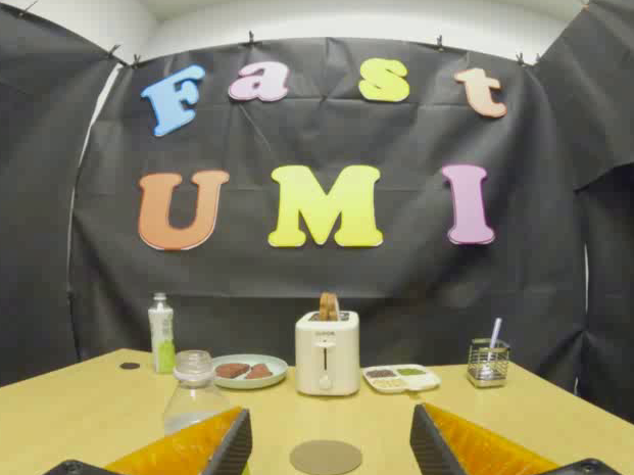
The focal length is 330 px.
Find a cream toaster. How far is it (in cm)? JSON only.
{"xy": [328, 352], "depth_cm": 60.9}
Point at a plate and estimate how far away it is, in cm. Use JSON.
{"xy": [249, 371], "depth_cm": 73.9}
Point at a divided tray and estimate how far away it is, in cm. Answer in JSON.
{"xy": [400, 377], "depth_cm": 67.8}
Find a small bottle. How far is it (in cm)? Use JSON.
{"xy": [160, 333], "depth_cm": 66.5}
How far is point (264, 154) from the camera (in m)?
0.978
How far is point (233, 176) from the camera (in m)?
0.967
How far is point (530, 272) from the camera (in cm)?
94.6
